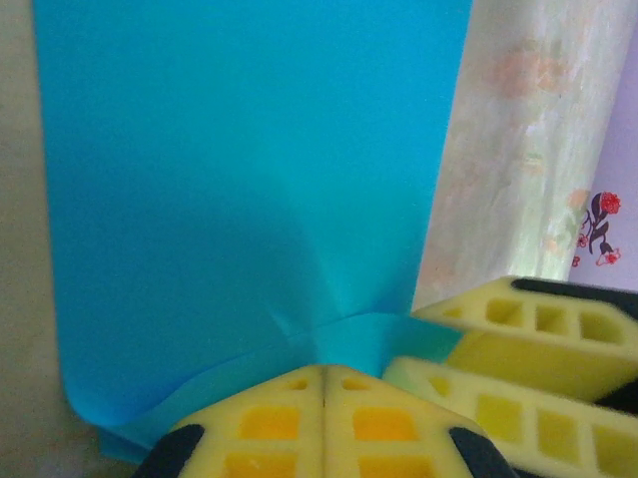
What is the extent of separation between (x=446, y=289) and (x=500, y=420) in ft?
0.230

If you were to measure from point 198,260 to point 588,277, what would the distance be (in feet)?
2.146

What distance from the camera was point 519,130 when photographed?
18.8 cm

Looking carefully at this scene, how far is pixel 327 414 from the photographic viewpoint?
0.223 feet

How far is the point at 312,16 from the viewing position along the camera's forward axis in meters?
0.070

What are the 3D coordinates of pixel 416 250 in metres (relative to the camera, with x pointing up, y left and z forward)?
(-0.004, -0.031, 0.126)

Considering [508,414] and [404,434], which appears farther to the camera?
[508,414]

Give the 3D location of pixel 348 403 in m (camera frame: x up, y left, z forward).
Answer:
(-0.030, -0.005, 0.072)

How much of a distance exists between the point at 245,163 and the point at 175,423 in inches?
1.77

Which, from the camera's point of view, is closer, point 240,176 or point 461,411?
point 240,176

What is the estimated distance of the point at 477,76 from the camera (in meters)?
0.133

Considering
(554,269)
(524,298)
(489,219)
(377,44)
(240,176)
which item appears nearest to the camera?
(240,176)

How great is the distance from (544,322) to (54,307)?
0.392 feet

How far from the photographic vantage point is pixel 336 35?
0.076 m

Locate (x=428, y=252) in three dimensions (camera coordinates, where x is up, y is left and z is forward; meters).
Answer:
(-0.004, -0.037, 0.135)

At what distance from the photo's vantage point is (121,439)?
6.0 centimetres

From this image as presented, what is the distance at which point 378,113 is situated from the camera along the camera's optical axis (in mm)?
92

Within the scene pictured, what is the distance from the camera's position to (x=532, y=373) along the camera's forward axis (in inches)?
4.29

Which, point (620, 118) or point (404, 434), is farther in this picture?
point (620, 118)

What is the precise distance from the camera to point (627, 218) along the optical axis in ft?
1.735

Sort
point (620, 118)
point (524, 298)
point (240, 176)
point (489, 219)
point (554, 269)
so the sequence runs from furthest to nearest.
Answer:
1. point (620, 118)
2. point (554, 269)
3. point (489, 219)
4. point (524, 298)
5. point (240, 176)

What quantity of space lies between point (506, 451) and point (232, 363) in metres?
0.061

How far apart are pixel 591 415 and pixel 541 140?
0.603 ft
